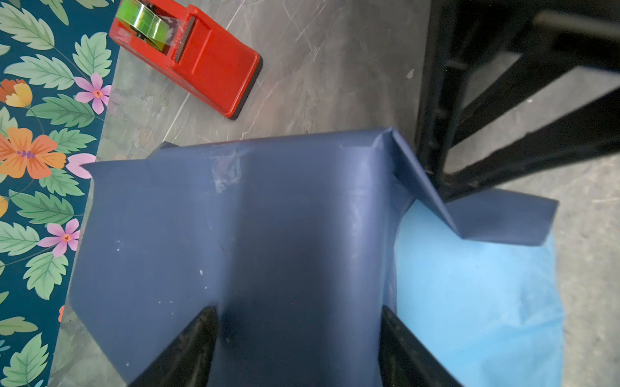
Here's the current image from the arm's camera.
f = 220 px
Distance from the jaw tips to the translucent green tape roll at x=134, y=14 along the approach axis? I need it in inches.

Still 6.9 in.

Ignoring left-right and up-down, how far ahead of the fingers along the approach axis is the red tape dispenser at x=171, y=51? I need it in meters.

Looks like 0.128 m.

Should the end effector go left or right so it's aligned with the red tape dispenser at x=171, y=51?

The answer is left.

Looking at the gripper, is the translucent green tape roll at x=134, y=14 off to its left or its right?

Left!

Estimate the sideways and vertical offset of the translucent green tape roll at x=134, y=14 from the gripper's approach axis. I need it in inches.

It's 5.5 in left and 5.3 in up.

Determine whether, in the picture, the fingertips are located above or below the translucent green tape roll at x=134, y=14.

The fingertips appear below the translucent green tape roll at x=134, y=14 in the picture.

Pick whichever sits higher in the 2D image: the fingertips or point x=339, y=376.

In the 2D image, the fingertips appear higher than point x=339, y=376.

